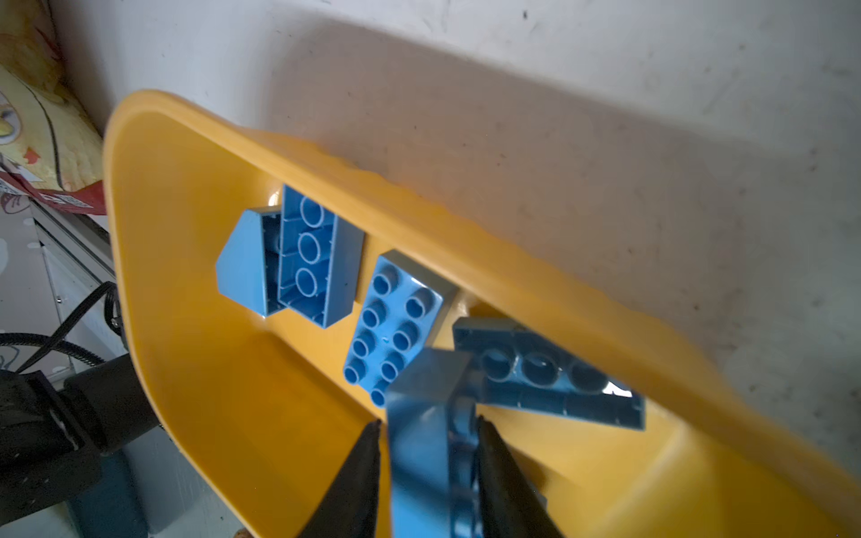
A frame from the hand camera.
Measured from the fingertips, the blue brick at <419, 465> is 0.011 meters away.
